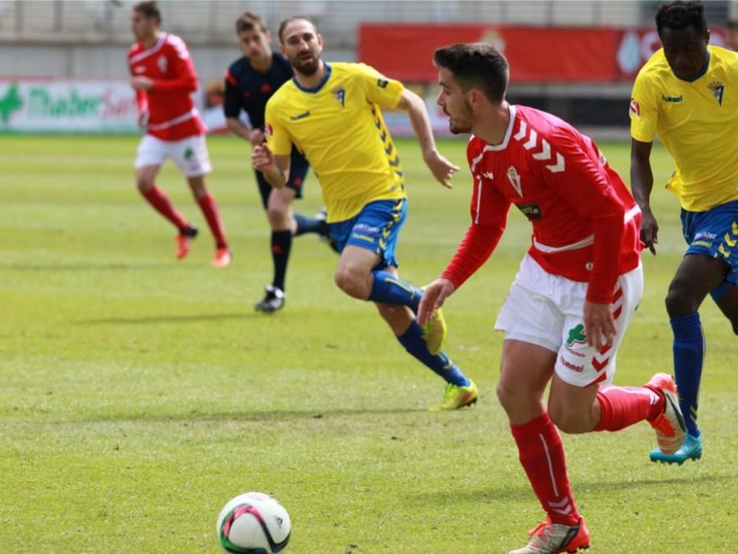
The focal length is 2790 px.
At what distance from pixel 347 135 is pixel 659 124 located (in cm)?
422

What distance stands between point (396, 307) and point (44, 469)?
3.92 meters

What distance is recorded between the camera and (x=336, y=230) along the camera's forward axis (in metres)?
17.0

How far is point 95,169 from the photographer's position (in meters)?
56.3

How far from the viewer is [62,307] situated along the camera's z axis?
2251cm

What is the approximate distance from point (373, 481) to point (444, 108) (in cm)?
256

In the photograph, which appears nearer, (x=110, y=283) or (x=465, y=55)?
(x=465, y=55)

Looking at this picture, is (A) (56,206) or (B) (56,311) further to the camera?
(A) (56,206)

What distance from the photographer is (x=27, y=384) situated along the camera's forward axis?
16.1m

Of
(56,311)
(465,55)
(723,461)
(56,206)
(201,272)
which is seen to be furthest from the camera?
(56,206)

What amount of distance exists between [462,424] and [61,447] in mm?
2408

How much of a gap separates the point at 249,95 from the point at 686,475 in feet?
40.0

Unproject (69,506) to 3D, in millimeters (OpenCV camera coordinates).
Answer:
(-1178, 901, 10988)

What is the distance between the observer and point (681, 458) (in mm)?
12417

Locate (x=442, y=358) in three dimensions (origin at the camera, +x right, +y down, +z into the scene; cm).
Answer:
(40, 44, 1526)

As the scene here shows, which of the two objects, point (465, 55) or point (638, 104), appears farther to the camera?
point (638, 104)

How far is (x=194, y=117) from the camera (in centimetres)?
2901

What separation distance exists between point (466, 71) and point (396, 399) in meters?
6.18

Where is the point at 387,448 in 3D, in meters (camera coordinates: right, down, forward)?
(0.09, 0.81, 13.26)

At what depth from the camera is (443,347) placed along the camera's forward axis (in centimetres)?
1912

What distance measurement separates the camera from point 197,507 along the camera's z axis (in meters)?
11.0

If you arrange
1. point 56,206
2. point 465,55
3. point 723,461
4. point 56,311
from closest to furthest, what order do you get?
point 465,55 → point 723,461 → point 56,311 → point 56,206

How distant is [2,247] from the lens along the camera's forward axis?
3089cm
